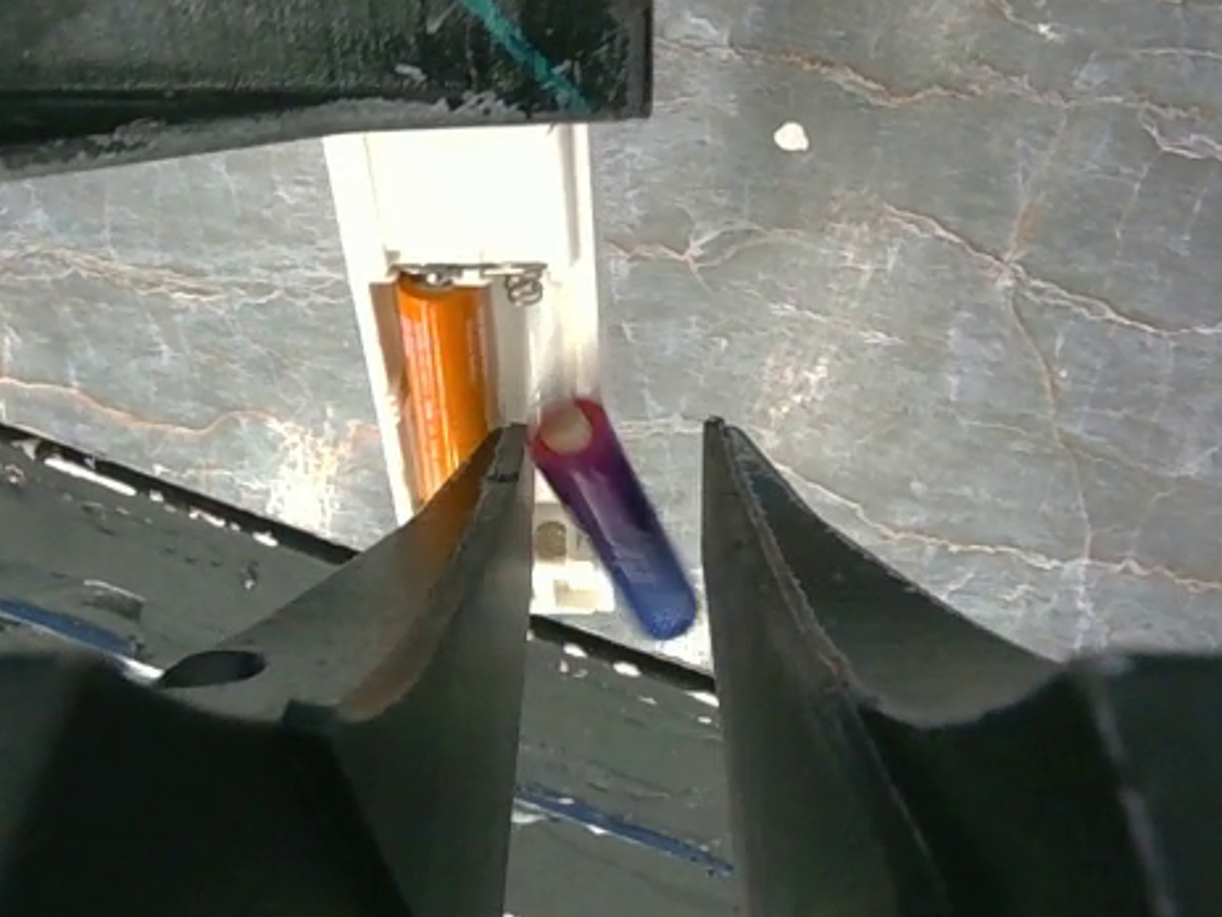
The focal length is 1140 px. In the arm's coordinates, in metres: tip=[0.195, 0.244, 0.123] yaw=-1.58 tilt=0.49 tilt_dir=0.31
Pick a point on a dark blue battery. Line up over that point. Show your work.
Dark blue battery: at (617, 520)
Spot straight below the gripper: (615, 447)
Offset right in the picture ≈ 0.001 m
Offset up in the picture ≈ -0.008 m
Picture right, in the arm's axes = (cos(yaw), sin(yaw)) = (cos(-1.58), sin(-1.58)) = (-0.009, -1.000)
Picture up, in the arm's axes = (-sin(yaw), cos(yaw)) = (1.000, -0.009)
Move = offset right · picture right + offset up · picture up = 0.001 · (-0.009, -1.000) + (-0.008) · (1.000, -0.009) = (-0.008, -0.001) m
Goal = tip + move = (0.195, 0.244) + (-0.008, -0.001) = (0.187, 0.243) m
Distance to move = √((-0.008)² + (-0.001)²) = 0.008 m
Already lined up (within 0.02 m)? 0.008 < 0.02, so yes
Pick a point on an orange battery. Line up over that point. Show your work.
Orange battery: at (438, 380)
Spot straight below the gripper: (615, 447)
Offset right in the picture ≈ -0.020 m
Offset up in the picture ≈ 0.014 m
Picture right, in the arm's axes = (cos(yaw), sin(yaw)) = (cos(-1.58), sin(-1.58)) = (-0.009, -1.000)
Picture up, in the arm's axes = (-sin(yaw), cos(yaw)) = (1.000, -0.009)
Move = offset right · picture right + offset up · picture up = -0.020 · (-0.009, -1.000) + 0.014 · (1.000, -0.009) = (0.014, 0.020) m
Goal = tip + move = (0.195, 0.244) + (0.014, 0.020) = (0.209, 0.264) m
Distance to move = √(0.014² + 0.020²) = 0.024 m
Already lined up (within 0.02 m)? 0.024 ≥ 0.02, so no
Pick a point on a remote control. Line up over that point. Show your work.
Remote control: at (470, 222)
Spot straight below the gripper: (615, 447)
Offset right in the picture ≈ -0.014 m
Offset up in the picture ≈ 0.035 m
Picture right, in the arm's axes = (cos(yaw), sin(yaw)) = (cos(-1.58), sin(-1.58)) = (-0.009, -1.000)
Picture up, in the arm's axes = (-sin(yaw), cos(yaw)) = (1.000, -0.009)
Move = offset right · picture right + offset up · picture up = -0.014 · (-0.009, -1.000) + 0.035 · (1.000, -0.009) = (0.035, 0.014) m
Goal = tip + move = (0.195, 0.244) + (0.035, 0.014) = (0.230, 0.258) m
Distance to move = √(0.035² + 0.014²) = 0.038 m
Already lined up (within 0.02 m)? 0.038 ≥ 0.02, so no
